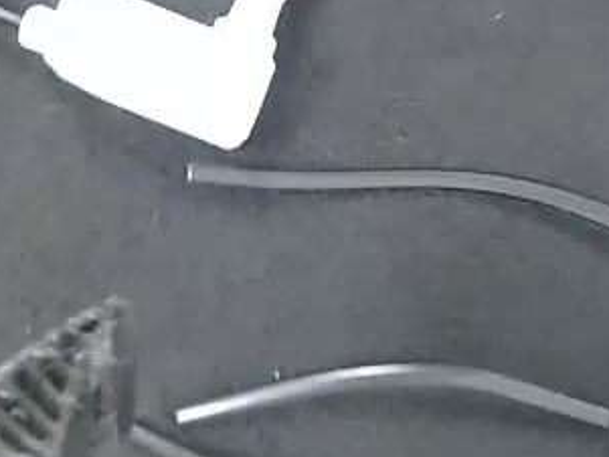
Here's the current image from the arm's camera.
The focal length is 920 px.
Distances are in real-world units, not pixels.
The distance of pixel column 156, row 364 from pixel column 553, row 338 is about 10 cm.
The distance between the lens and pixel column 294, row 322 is 23 cm.
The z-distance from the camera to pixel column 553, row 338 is 24 cm.
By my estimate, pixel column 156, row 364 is 22 cm from the camera.
